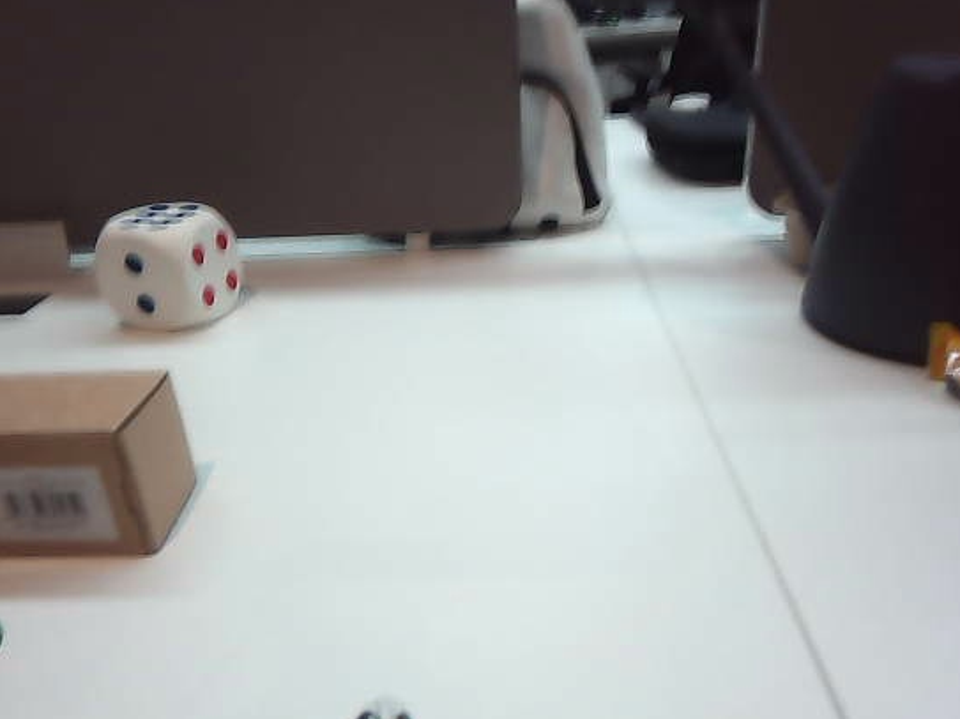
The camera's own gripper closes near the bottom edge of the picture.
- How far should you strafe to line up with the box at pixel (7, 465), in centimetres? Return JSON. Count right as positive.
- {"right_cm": -19.5}
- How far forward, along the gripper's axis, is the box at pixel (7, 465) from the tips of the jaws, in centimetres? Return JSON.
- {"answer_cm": 22.3}
